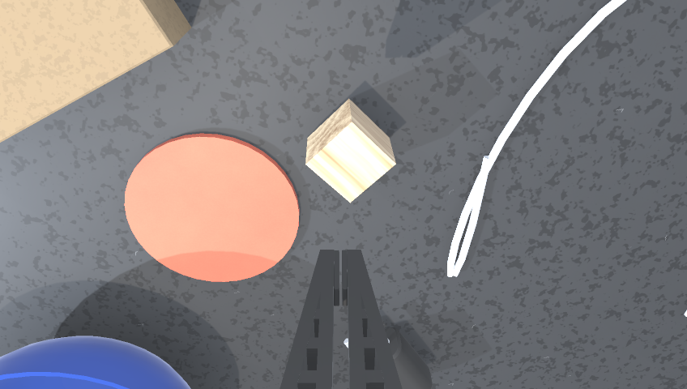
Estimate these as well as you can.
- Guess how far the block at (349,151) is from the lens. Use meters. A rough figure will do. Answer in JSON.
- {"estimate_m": 0.22}
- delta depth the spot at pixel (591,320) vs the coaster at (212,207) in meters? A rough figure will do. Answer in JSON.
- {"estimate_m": 0.06}
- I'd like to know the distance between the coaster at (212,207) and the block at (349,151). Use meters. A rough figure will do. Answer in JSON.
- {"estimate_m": 0.09}
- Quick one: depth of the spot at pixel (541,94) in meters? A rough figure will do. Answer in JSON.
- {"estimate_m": 0.24}
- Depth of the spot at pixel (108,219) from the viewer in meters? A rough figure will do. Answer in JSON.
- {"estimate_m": 0.27}
